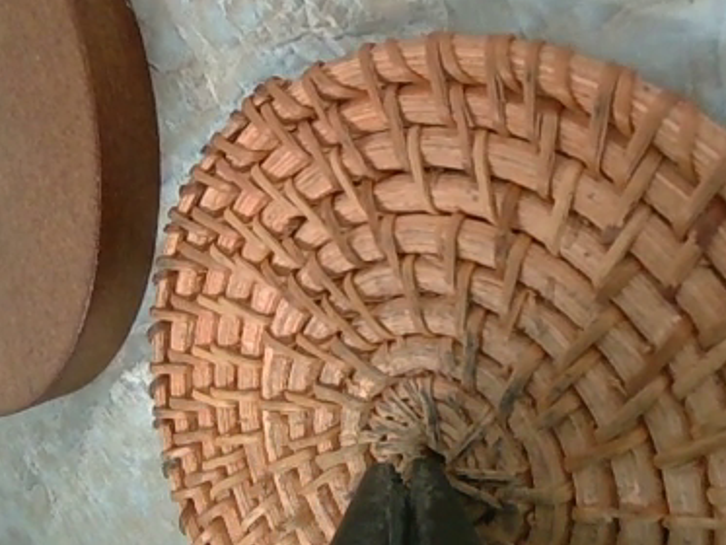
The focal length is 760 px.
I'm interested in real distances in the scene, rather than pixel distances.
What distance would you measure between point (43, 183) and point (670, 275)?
0.099 metres

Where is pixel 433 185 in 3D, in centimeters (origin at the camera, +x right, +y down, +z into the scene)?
(0.8, -1.0, 8.8)

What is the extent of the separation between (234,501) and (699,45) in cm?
9.2

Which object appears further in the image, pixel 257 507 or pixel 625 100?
pixel 257 507

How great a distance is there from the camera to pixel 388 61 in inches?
3.46

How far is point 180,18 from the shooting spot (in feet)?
0.378

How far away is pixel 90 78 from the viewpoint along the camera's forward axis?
0.375 ft

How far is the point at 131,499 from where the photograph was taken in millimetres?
148

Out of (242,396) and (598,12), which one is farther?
(242,396)

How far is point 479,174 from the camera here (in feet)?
0.274

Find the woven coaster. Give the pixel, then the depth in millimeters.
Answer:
(577, 378), 81 millimeters

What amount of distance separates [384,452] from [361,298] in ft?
0.067

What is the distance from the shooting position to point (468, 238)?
0.284 feet

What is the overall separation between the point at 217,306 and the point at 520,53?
5.9 cm

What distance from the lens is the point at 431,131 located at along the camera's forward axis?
87mm

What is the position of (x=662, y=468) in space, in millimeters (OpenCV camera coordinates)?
(30, 20, 76)

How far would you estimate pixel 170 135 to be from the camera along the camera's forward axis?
0.399 ft
